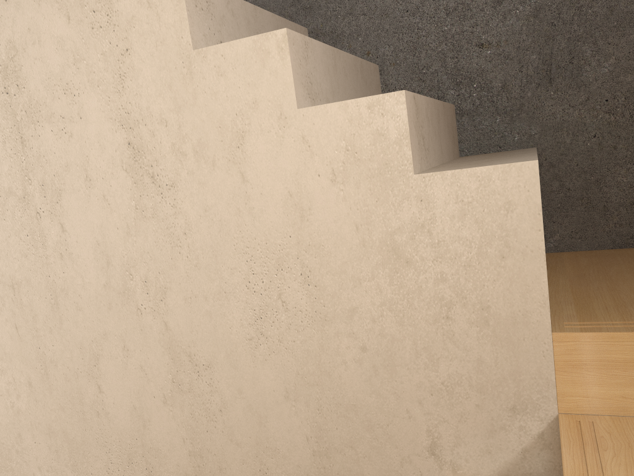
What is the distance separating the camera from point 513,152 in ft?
5.53

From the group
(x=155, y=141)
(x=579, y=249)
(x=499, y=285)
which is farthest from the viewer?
(x=579, y=249)

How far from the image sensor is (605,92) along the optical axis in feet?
5.66

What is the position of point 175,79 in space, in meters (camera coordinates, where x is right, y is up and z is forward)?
(-0.35, 0.39, 1.36)

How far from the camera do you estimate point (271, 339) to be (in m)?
1.40

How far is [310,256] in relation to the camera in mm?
1315

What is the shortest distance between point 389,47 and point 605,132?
0.77 m

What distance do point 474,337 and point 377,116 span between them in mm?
529

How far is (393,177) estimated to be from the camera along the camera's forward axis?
1207 millimetres

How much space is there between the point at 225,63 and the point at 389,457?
3.37ft

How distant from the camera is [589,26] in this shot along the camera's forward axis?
1709 millimetres

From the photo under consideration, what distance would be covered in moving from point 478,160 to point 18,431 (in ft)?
5.52

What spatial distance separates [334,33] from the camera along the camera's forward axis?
2002 millimetres

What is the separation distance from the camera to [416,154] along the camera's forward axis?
1.24 meters

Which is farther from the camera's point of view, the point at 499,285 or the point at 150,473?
the point at 150,473

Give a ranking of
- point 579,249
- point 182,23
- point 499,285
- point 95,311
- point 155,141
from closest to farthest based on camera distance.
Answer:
1. point 499,285
2. point 182,23
3. point 155,141
4. point 95,311
5. point 579,249

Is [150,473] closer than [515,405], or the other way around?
[515,405]

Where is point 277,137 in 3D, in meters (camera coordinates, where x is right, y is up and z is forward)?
(-0.09, 0.23, 1.29)

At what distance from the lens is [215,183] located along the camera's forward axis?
1372mm

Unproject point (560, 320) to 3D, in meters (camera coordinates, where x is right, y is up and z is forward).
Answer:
(0.54, -0.18, 1.21)

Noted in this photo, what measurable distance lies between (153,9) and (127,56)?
0.45 ft

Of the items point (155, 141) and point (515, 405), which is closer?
point (515, 405)

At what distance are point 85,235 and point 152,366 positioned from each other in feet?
1.37
